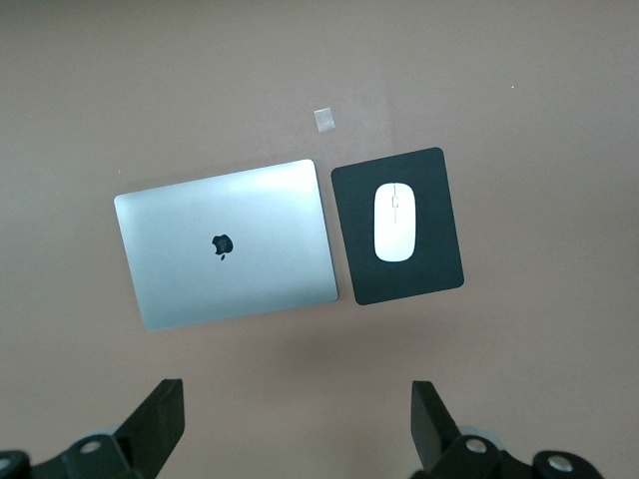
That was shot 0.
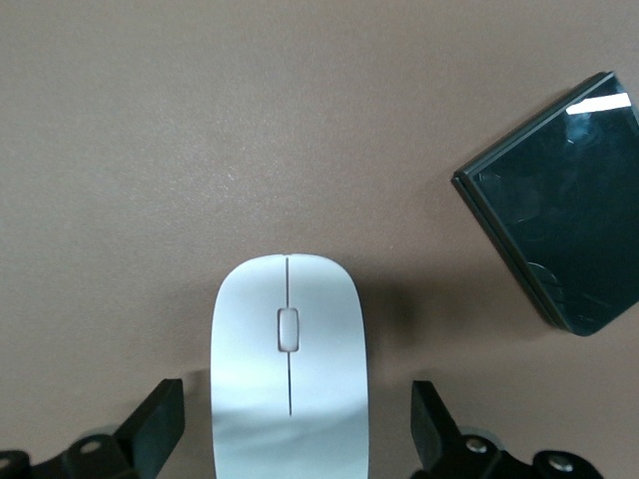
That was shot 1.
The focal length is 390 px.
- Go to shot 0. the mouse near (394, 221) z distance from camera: 22 inches.
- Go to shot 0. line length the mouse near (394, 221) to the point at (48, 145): 21 inches.
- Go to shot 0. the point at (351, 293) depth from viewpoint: 23 inches.
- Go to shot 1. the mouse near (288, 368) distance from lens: 6 inches.
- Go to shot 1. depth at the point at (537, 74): 7 inches.
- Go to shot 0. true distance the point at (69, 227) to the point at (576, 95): 30 inches.
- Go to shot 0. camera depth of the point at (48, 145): 23 inches.
